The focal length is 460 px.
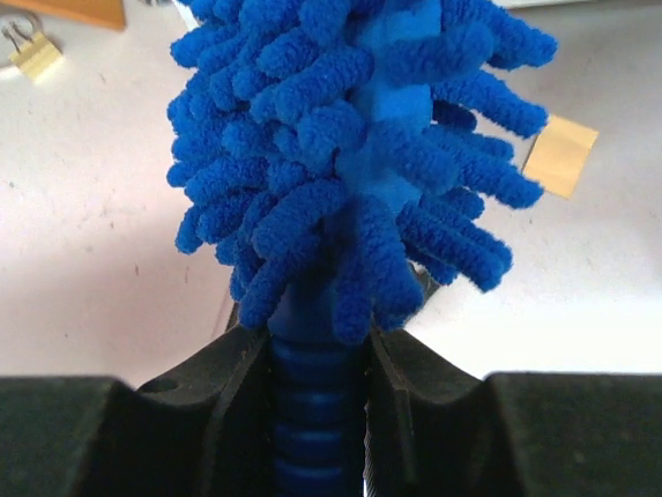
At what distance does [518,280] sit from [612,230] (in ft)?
0.34

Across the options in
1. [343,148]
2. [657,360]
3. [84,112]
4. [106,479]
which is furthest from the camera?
[84,112]

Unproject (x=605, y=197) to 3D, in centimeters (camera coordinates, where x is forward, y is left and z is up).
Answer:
(44.3, -26.8, 5.0)

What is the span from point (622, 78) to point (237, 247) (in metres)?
0.52

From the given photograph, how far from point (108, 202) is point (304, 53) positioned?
1.580 feet

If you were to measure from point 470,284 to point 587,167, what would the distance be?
6.69 inches

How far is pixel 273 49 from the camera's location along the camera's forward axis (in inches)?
3.33

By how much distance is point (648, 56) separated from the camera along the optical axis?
48.0 cm

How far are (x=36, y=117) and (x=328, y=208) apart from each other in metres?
0.60

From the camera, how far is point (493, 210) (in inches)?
17.77

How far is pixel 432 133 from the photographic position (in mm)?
96

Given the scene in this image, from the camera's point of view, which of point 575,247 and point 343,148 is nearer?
point 343,148

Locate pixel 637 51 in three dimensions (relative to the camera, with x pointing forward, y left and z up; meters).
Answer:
(0.483, -0.326, 0.210)

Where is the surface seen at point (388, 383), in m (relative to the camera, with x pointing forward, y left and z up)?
(0.078, -0.010, -0.023)

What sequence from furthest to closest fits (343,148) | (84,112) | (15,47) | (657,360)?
(15,47)
(84,112)
(657,360)
(343,148)

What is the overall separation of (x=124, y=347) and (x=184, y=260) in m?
0.10

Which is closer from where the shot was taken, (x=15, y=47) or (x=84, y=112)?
(x=84, y=112)

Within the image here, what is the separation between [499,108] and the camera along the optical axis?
95 millimetres

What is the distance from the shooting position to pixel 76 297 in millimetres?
472

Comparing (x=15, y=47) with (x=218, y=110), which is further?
(x=15, y=47)

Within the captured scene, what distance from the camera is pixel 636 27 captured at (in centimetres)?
49.1

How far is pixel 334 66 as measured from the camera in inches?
3.23

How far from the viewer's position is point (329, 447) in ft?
0.35
